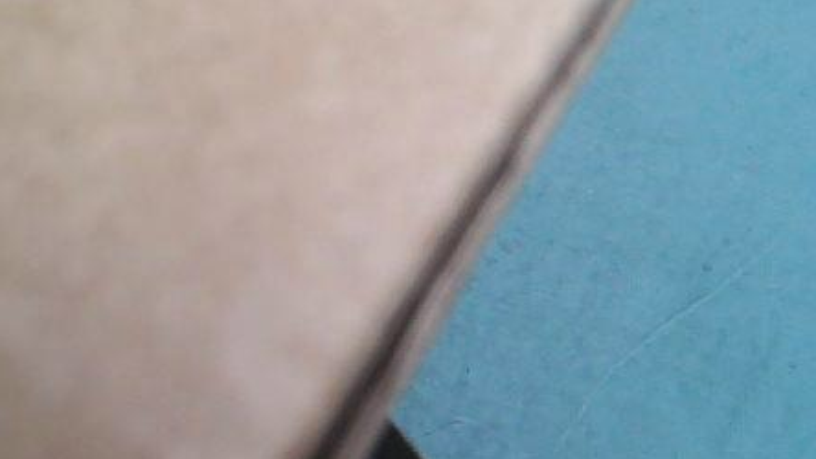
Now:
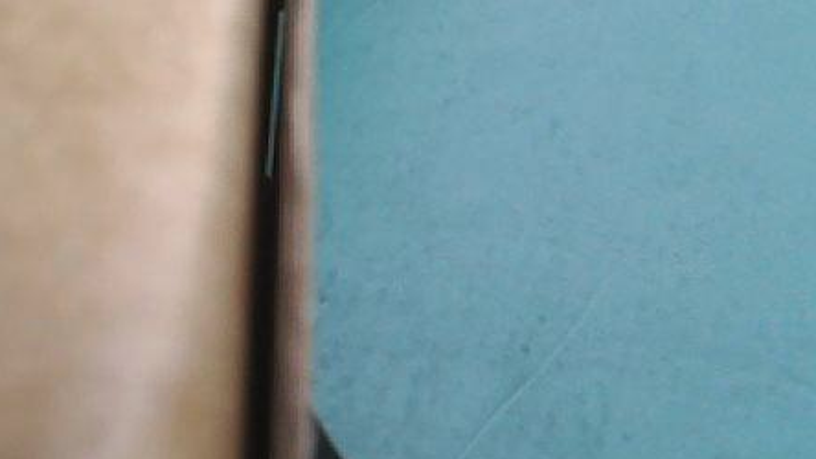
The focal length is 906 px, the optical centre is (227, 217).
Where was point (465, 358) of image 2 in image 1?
[646, 266]
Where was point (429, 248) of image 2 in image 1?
[623, 156]
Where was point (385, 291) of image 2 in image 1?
[574, 188]
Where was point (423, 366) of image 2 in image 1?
[603, 266]
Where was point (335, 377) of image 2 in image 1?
[514, 261]
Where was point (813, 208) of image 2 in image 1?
out of view
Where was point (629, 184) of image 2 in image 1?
out of view
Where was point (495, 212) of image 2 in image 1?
[695, 132]
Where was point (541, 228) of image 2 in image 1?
[739, 156]
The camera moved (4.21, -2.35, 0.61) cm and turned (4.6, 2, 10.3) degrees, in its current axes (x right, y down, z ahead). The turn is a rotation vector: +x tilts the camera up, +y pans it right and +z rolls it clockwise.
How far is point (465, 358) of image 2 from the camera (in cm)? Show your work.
Match in image 1: (646, 266)
Lens distortion: small
Corrected for the turn = (646, 266) rotated by (-4.6, -2, -10.3) degrees = (618, 265)
Shift in x = 618 − 465 = 153 px
Pixels from centre = 618 − 227 = 391 px
Depth = (focal length × move right − pixels from centre × move ahead) / shift = (906 × 4.21 − 391 × 0.61) / 153 = (3814.26 − 238.51) / 153 = 3575.75 / 153 = 23.4 cm
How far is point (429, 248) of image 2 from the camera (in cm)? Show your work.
Match in image 1: (623, 156)
Lens distortion: small
Corrected for the turn = (623, 156) rotated by (-4.6, -2, -10.3) degrees = (574, 163)
Shift in x = 574 − 429 = 145 px
Pixels from centre = 574 − 227 = 347 px
Depth = (focal length × move right − pixels from centre × move ahead) / shift = (906 × 4.21 − 347 × 0.61) / 145 = (3814.26 − 211.67) / 145 = 3602.59 / 145 = 24.8 cm
